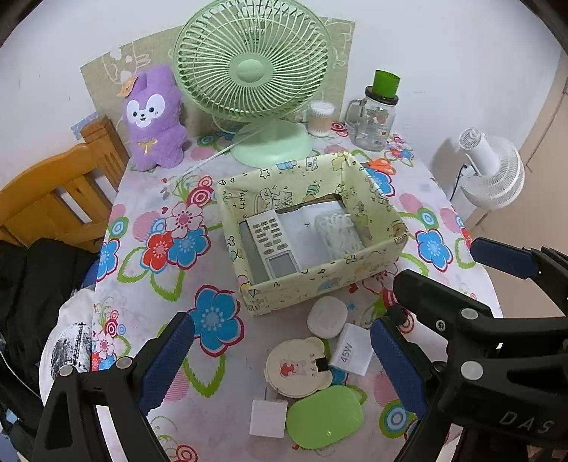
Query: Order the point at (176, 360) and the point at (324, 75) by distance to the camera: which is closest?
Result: point at (176, 360)
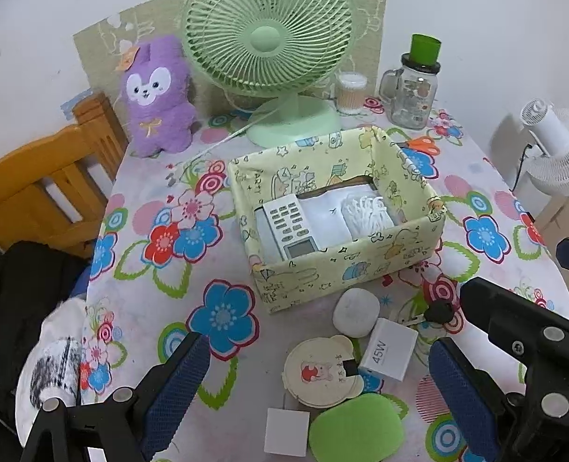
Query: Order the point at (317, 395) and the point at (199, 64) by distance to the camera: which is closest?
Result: point at (317, 395)
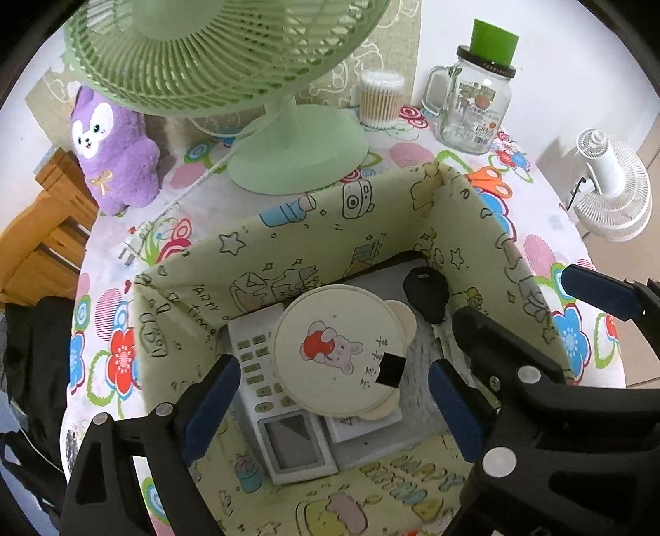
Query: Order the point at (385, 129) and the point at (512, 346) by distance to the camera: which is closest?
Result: point at (512, 346)
